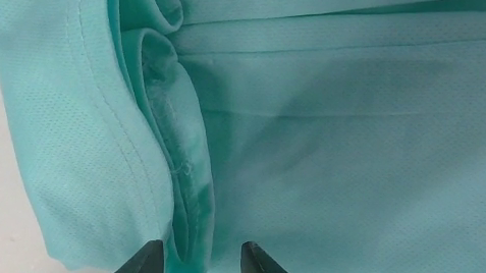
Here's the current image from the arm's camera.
How far to the side of the end effector does the shirt at (332, 110) lie? 5.0cm right
camera to the shirt at (332, 110) distance pls Roughly 15.1cm
